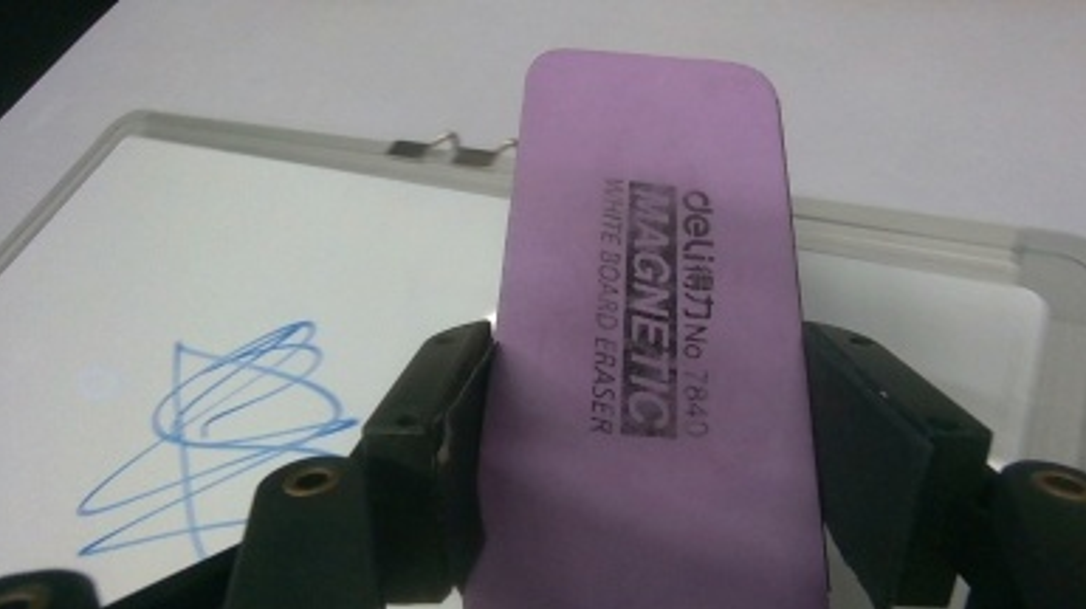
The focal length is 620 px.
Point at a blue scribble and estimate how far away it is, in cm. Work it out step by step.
Position in the image: (229, 387)
Opposite edges: (115, 512), (316, 347)
Apparent span = √((316 − 115)² + (512 − 347)²) = 260 px
Real span ≈ 8.7 cm
Depth = focal length × real span ÷ apparent span = 620 × 8.7 ÷ 260 = 20.7 cm
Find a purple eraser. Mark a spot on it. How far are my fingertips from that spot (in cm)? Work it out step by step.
Where the fingertips would meet: pixel (631, 373), depth ≈ 11.2 cm
Purple eraser: pixel (647, 573), depth ≈ 8.2 cm
Forward = object depth − fingertip depth = 8.2 − 11.2 = -3.0 cm
Right of the fingertips ≈ 0.0 cm
Down from the fingertips ≈ 2.5 cm
Total distance = √(forward² + right² + down²) = √((-3.0)² + 0.0² + 2.5²) = 3.9 cm
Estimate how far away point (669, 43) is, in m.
0.251
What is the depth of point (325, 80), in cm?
31.6
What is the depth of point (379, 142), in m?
0.256
